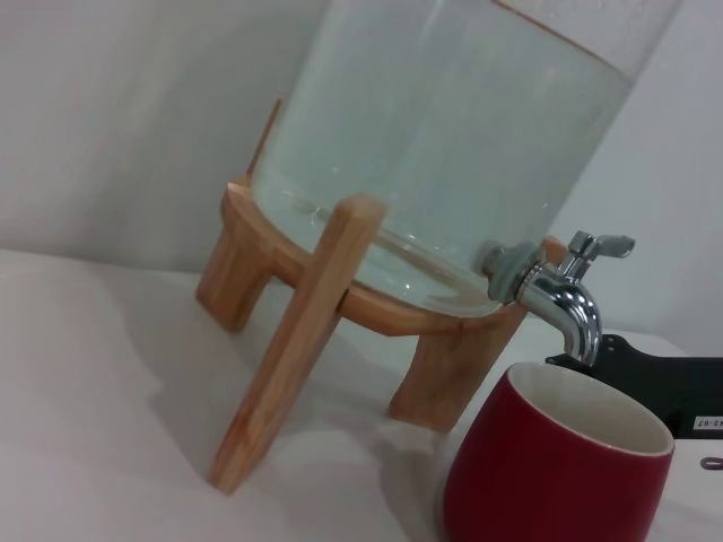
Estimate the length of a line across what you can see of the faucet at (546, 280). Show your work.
Actual span: about 5.2 cm
Edge pixels: (477, 257), (591, 296)
Apparent span = sqrt((591 - 477)^2 + (296 - 257)^2) = 120 px
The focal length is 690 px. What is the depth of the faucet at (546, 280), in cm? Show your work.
Distance = focal length * actual span / apparent span = 690 * 5.2 / 120 = 29.9 cm
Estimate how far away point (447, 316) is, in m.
0.307
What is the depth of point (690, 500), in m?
0.487
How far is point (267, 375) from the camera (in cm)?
26.4
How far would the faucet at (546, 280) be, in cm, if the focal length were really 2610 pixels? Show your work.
Distance = focal length * actual span / apparent span = 2610 * 5.2 / 120 = 113.1 cm
